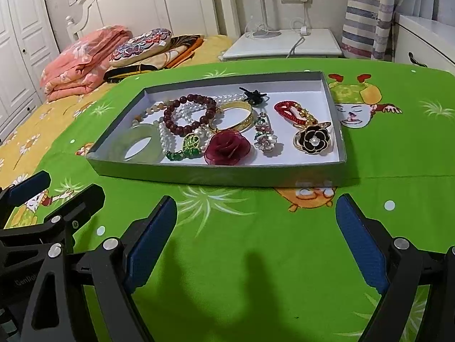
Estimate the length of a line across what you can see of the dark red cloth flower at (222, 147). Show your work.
Actual size ~ 4.4 cm
Opposite edges: (207, 147), (250, 147)
Size in pixels = 250 - 207 = 43 px
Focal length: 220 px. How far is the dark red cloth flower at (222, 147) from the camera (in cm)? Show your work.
Depth = focal length * actual size / size in pixels = 220 * 4.4 / 43 = 22.5 cm
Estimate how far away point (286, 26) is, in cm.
116.9
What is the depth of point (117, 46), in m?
1.167
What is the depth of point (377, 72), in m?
0.340
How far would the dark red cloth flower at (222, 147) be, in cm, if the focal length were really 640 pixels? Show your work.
Depth = focal length * actual size / size in pixels = 640 * 4.4 / 43 = 65.5 cm
